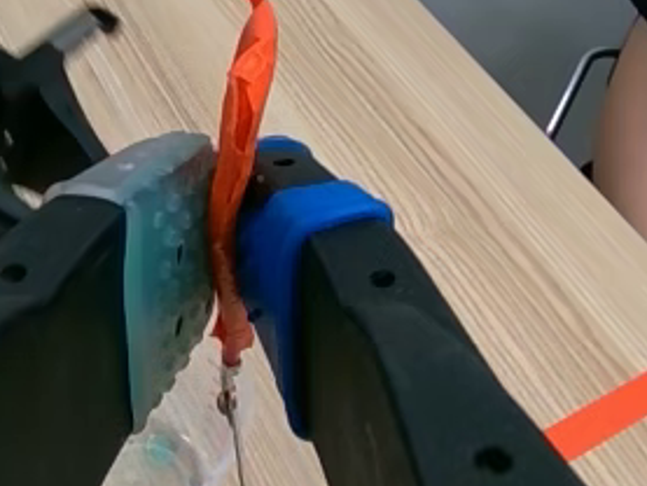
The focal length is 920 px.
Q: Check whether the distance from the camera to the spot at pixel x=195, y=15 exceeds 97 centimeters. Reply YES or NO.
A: NO
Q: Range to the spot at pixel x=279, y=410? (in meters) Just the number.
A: 0.478
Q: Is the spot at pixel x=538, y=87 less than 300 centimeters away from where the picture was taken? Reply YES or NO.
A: YES
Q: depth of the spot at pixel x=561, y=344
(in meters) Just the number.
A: 0.531
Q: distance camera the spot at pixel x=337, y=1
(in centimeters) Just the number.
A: 68.5
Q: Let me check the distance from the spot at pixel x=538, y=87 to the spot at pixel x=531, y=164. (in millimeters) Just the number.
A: 454
